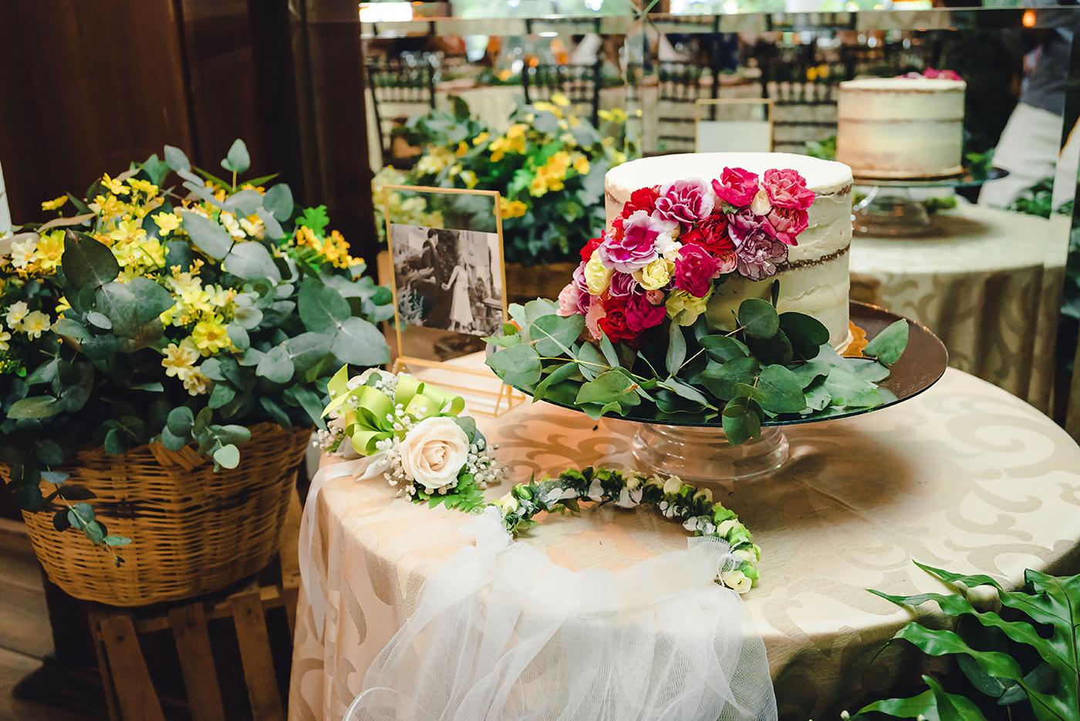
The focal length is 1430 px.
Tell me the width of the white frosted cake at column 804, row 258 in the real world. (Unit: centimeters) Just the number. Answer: 18.6
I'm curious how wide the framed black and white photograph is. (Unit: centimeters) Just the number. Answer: 12.0
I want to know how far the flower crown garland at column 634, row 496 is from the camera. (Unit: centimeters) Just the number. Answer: 106.8
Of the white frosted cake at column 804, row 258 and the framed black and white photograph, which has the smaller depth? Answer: white frosted cake
